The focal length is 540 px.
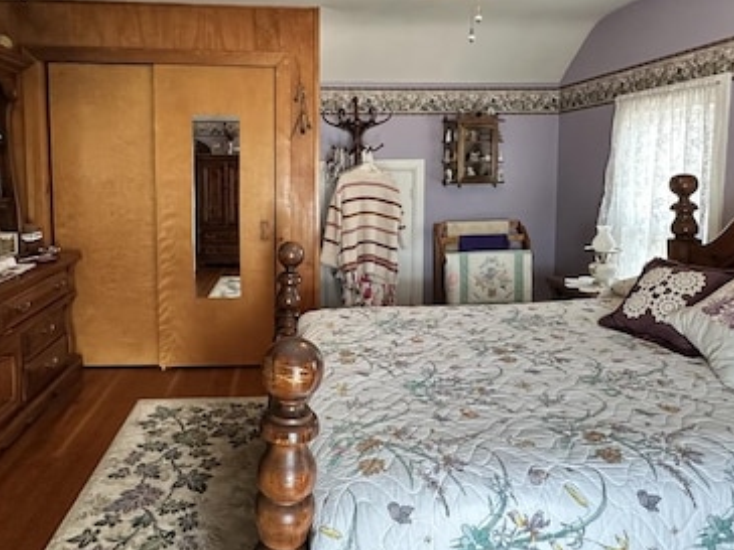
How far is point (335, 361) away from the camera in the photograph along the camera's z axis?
83.0 inches

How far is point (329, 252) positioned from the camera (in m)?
4.31

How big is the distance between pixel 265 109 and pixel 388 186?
1182 mm

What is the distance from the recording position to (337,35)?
3904 millimetres

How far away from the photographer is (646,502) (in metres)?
1.39

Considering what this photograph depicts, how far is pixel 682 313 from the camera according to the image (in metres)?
2.29

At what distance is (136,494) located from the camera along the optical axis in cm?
238

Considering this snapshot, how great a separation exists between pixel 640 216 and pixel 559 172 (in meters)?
1.25

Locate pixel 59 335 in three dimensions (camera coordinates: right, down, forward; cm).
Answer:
(-185, 35, 321)

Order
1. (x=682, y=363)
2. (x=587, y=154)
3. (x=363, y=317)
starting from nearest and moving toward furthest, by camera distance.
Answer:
(x=682, y=363), (x=363, y=317), (x=587, y=154)

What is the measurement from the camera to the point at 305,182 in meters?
3.64

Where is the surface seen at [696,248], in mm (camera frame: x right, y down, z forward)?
(1657, -153, 2852)

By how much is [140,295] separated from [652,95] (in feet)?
11.4

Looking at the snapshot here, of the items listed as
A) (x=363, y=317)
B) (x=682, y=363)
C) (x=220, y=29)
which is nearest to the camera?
(x=682, y=363)

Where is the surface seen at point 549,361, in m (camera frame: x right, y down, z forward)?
(0.67, 0.31, 2.13)

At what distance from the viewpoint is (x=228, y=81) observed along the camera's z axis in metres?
3.42

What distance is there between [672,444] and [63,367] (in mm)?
3165

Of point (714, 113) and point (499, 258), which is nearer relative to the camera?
point (714, 113)

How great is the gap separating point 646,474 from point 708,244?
5.96 feet

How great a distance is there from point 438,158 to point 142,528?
11.4ft

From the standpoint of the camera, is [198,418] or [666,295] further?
[198,418]

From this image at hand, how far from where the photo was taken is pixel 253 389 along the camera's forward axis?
3.48 metres

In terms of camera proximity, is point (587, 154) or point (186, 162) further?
point (587, 154)
